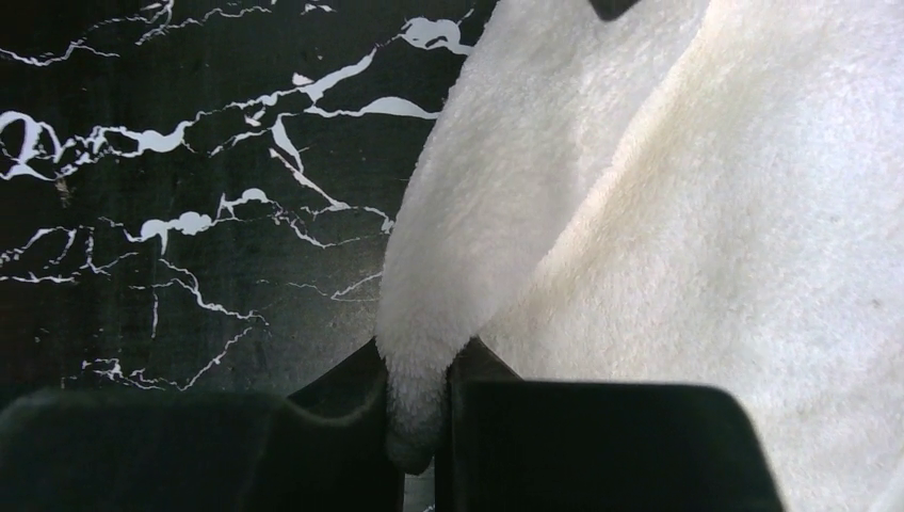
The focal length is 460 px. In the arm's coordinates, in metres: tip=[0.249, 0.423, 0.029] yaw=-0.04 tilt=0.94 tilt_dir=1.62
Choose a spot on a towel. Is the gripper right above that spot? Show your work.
Towel: pixel (648, 232)
Spot straight below the gripper: (431, 312)
Offset right in the image ≈ 0.067 m
Offset up in the image ≈ 0.024 m
Image right, in the arm's axes = (cos(yaw), sin(yaw)) = (cos(-0.04), sin(-0.04)) = (0.999, -0.040)
Image up, in the arm's axes = (-sin(yaw), cos(yaw)) = (0.040, 0.999)
Move = offset right × image right + offset up × image up = 0.067 × (0.999, -0.040) + 0.024 × (0.040, 0.999) = (0.068, 0.021) m
Target = tip + move = (0.249, 0.423) + (0.068, 0.021) = (0.317, 0.444) m
Distance to move = √(0.068² + 0.021²) = 0.071 m
Lined up (within 0.02 m)? 0.071 ≥ 0.02, so no
